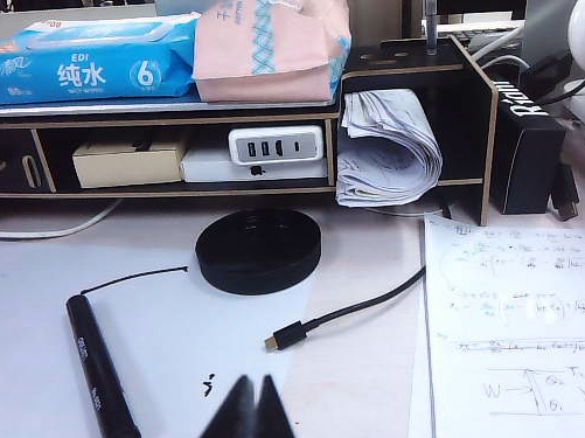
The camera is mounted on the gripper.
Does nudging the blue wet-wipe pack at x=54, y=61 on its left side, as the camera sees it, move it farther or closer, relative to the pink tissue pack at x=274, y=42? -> Closer
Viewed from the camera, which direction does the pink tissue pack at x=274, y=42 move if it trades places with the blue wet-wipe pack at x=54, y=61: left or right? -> Left
